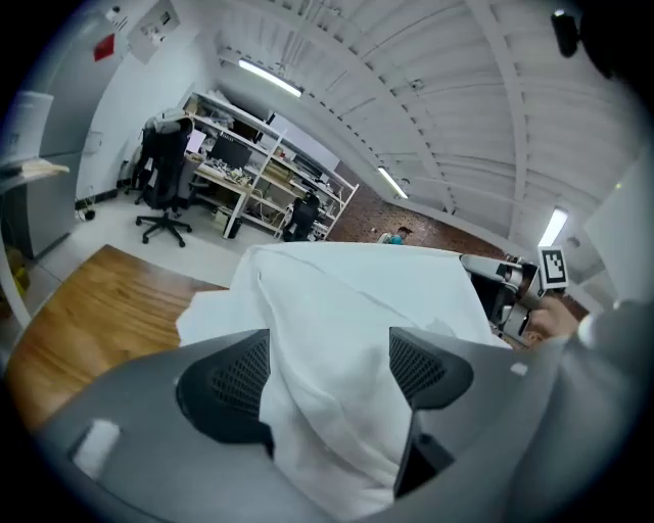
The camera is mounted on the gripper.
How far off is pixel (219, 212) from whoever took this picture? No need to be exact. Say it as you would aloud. one hundred ninety-seven centimetres
